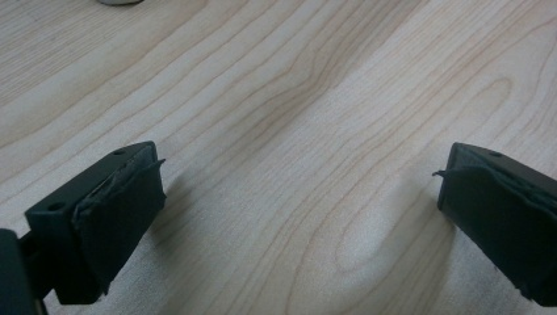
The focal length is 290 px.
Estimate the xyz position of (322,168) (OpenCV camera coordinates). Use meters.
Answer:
(0.016, 0.004, 0.102)

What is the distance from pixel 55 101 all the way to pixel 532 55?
19.7 centimetres

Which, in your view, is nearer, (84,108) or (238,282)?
(238,282)

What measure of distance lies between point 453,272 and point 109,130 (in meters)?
0.129

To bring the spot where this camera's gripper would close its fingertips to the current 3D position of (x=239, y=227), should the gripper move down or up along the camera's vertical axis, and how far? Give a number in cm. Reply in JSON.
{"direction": "down", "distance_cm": 2.1}

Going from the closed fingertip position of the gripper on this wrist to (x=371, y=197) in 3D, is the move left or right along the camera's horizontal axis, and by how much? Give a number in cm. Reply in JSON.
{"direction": "right", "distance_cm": 2.2}

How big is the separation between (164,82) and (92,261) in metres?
0.077

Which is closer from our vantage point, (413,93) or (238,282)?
(238,282)

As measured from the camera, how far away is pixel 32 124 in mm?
107

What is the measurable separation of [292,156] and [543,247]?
0.228ft

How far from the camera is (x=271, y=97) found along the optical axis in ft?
0.369

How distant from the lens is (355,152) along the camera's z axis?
105mm

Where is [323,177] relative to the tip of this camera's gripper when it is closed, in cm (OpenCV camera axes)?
(0.6, 0.5, -1.1)

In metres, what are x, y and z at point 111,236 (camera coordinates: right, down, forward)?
(-0.037, 0.018, 0.063)

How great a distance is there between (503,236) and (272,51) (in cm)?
10.0

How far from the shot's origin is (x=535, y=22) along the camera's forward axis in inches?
5.05

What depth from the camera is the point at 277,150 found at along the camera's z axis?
104 millimetres

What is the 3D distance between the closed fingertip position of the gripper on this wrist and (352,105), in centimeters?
2.9

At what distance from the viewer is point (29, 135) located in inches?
4.14

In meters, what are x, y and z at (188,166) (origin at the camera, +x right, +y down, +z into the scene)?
(-0.032, 0.003, 0.102)

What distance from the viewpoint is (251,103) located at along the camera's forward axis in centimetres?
11.1

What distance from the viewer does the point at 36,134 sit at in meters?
0.105

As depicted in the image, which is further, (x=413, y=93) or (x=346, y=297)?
(x=413, y=93)

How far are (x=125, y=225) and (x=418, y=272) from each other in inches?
3.41

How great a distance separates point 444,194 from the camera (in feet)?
0.284
